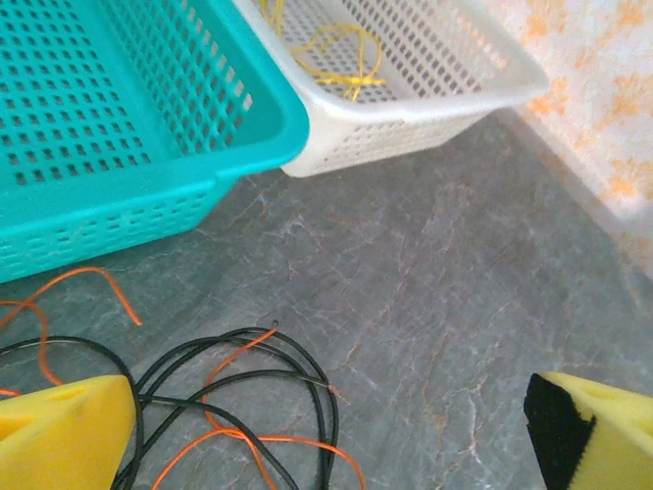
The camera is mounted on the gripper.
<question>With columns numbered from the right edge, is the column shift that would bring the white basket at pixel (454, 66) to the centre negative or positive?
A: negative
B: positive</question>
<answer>B</answer>
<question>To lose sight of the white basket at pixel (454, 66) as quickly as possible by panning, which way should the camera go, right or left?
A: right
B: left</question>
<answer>B</answer>
